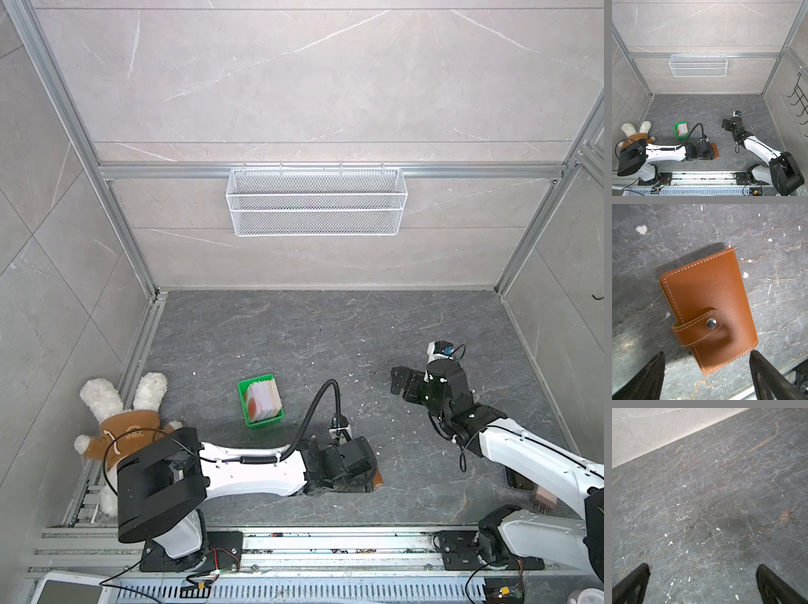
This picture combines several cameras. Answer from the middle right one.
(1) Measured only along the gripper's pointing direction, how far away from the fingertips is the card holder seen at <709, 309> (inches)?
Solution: 1.1
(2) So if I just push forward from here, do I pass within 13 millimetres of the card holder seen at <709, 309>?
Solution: No
